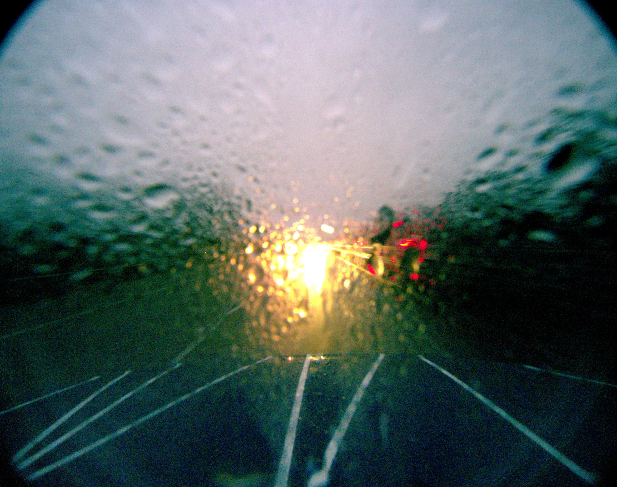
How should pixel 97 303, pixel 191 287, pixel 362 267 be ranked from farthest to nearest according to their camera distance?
pixel 362 267 → pixel 191 287 → pixel 97 303

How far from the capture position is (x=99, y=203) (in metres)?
18.1

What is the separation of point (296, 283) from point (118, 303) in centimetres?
598

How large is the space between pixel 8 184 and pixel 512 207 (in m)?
39.1

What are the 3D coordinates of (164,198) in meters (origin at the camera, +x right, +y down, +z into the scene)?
(-15.18, -4.98, 22.59)

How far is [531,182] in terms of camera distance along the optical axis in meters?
18.0

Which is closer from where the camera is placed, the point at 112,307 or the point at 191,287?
the point at 112,307

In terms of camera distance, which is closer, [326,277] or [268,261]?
[326,277]

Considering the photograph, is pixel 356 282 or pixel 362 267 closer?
pixel 356 282

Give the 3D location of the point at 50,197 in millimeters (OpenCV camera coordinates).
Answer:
(-15666, -2920, 13070)

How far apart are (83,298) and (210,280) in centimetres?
437

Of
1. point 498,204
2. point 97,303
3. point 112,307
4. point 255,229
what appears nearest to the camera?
point 112,307

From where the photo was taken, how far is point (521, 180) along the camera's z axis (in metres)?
20.2

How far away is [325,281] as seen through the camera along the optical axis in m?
9.35

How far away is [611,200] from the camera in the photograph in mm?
14964

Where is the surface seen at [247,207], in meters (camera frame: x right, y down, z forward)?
(-9.14, -5.57, 31.73)

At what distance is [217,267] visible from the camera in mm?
17531

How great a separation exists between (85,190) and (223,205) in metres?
11.8

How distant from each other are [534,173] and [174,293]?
92.7ft

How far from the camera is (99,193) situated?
18600 millimetres

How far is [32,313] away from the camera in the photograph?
6169mm

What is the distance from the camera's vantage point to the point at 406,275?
9288 mm

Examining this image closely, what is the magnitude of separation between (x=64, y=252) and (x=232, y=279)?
12177 mm
